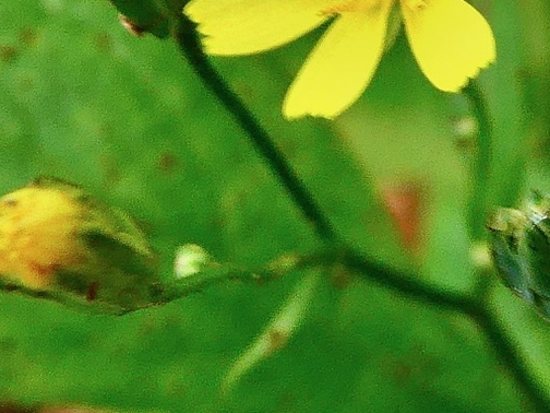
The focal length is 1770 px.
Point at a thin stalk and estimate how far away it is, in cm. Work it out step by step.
Position in the image: (253, 132)
Edges: (178, 26), (334, 242)
Size in pixels = sqrt((334 - 178)^2 + (242 - 26)^2) = 266 px
Physical size: about 1.1 cm
Distance from the camera = focal length * physical size / size in pixels = 1770 * 1.1 / 266 = 7.3 cm
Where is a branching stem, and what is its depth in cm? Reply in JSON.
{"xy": [397, 276], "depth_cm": 7.6}
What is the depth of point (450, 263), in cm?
8.9
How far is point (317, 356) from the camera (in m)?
0.085
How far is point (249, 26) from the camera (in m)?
0.071
